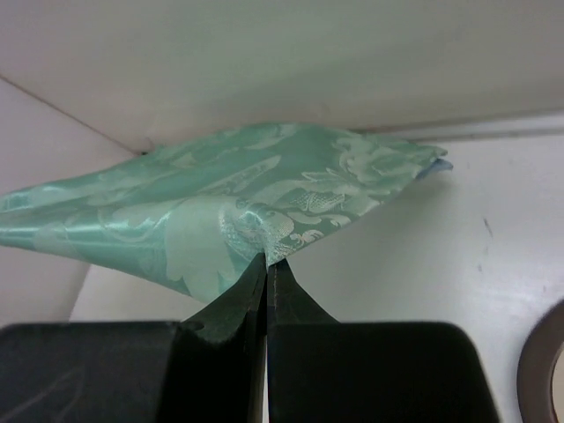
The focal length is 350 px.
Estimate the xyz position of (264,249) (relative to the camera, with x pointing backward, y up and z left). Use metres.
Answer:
(-0.146, -0.015, 0.008)

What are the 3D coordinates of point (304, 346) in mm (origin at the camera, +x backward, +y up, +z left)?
(-32, -12, -2)

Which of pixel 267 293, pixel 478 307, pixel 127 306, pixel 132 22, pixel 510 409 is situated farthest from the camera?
pixel 127 306

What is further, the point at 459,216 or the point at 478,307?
the point at 459,216

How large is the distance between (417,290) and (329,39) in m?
0.312

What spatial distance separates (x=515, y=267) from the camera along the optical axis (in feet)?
1.136

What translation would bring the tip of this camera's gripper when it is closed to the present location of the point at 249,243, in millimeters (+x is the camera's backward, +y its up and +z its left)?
(-11, 6, 10)

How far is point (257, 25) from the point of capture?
0.422 meters

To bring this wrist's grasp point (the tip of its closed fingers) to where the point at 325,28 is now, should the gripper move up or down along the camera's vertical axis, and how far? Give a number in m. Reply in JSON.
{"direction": "up", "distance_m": 0.235}

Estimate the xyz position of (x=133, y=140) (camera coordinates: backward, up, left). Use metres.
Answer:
(-0.856, 0.181, 0.371)

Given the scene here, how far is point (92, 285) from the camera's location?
0.761m

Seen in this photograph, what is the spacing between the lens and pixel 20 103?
746mm

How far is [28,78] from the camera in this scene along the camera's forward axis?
672 millimetres

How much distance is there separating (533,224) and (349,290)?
209mm

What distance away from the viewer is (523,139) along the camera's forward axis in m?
0.382

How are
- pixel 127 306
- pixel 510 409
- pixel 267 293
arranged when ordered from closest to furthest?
pixel 267 293
pixel 510 409
pixel 127 306

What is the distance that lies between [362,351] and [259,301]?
2.51 inches

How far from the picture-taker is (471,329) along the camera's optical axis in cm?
34.9

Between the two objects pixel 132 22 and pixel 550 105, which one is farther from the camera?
pixel 132 22

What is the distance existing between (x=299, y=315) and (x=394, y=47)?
41.2 centimetres

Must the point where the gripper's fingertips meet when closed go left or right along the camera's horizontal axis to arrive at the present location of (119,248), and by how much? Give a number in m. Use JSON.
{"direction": "left", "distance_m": 0.091}

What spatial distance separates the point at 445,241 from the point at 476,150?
115mm

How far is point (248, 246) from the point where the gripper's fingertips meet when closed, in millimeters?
16

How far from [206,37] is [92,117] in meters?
0.464

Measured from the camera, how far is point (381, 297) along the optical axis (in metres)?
0.406

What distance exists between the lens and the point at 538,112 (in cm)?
38.3

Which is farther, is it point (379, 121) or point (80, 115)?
point (80, 115)
